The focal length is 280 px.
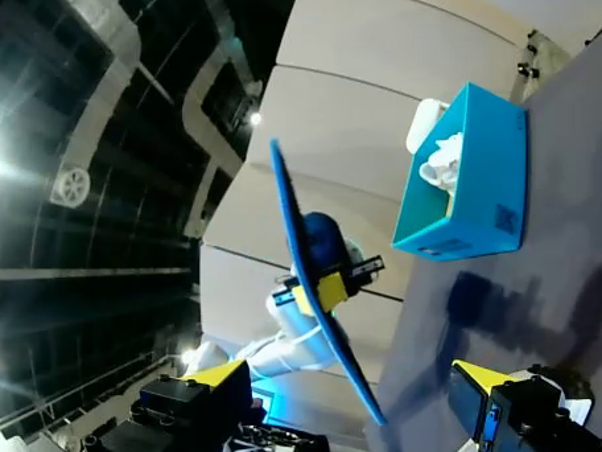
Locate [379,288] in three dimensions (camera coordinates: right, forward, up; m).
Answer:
(0.483, 1.638, -0.386)

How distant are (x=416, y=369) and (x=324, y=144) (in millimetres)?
1674

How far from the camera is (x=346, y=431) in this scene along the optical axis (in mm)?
1754

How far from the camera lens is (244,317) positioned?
1894 mm

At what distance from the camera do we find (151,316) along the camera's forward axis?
4.618 m

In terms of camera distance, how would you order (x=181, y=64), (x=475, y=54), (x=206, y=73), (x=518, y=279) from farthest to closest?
(x=206, y=73), (x=181, y=64), (x=475, y=54), (x=518, y=279)

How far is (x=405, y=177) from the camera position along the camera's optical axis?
74.65 inches

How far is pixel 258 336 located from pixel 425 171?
1.712 metres

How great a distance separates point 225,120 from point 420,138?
14.557 feet

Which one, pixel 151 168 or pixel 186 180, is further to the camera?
pixel 186 180

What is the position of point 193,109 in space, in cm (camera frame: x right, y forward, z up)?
(-192.9, 431.0, 205.4)

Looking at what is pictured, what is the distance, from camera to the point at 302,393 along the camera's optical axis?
188.3cm

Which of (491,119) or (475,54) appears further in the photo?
(475,54)

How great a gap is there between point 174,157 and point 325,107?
144.61 inches

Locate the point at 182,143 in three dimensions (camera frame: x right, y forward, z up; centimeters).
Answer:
(-222.0, 468.9, 155.8)

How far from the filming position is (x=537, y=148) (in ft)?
1.120

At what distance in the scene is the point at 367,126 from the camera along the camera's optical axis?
1.884 m

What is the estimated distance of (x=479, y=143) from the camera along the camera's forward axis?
0.382 m

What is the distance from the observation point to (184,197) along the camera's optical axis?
5095 mm

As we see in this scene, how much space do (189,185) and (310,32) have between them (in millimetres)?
4123

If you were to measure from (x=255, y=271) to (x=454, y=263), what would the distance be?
52.80 inches

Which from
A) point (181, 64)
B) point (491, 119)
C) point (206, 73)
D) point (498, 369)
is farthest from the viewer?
point (206, 73)

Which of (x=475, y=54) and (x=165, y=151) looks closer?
(x=475, y=54)
